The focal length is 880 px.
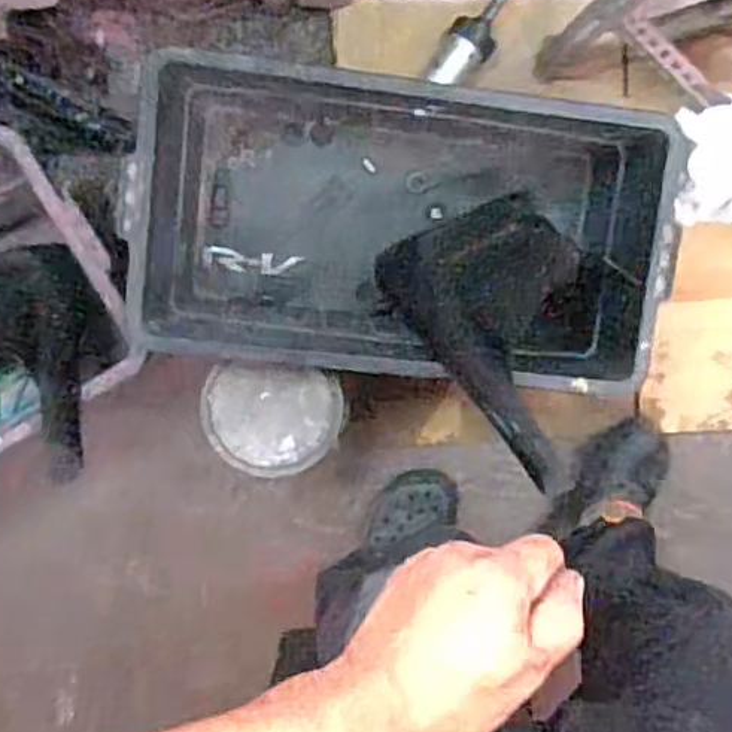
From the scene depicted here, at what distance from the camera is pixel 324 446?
3.446ft

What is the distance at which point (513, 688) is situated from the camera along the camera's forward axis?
38.1 cm

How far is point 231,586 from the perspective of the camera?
4.372 ft

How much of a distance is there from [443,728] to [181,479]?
987mm

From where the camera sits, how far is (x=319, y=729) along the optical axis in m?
0.361

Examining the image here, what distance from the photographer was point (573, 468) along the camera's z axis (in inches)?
44.94

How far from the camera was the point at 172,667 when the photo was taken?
1319mm

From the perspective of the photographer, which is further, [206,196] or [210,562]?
[210,562]

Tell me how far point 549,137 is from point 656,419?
43.0 centimetres

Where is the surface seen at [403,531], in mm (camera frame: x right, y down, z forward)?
(52, 225, 1199)

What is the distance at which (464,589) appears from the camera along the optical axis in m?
0.394

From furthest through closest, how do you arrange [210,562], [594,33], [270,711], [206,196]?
1. [210,562]
2. [206,196]
3. [594,33]
4. [270,711]

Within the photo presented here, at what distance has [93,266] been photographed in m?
1.031

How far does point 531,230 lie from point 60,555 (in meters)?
0.803

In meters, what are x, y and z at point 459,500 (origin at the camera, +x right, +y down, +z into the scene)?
(0.135, 0.192, 1.252)

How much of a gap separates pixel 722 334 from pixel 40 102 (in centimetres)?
97.5

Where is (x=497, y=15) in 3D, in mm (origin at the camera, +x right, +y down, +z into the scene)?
(178, -473, 1170)

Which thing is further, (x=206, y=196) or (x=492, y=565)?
(x=206, y=196)

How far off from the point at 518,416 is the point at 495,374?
63 millimetres

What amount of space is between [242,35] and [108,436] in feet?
1.966

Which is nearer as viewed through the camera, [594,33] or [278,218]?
[594,33]

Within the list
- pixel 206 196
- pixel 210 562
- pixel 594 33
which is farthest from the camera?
pixel 210 562

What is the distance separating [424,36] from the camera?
1248mm
